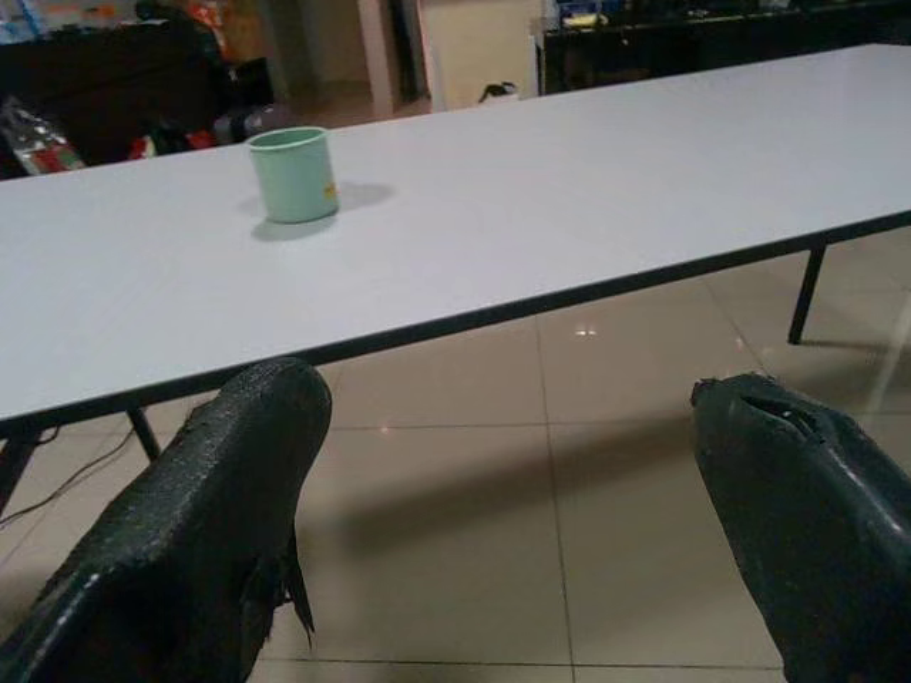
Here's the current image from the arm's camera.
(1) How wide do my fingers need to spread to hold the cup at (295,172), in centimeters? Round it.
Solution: 6 centimeters
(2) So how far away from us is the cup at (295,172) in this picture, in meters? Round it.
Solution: 0.50 meters
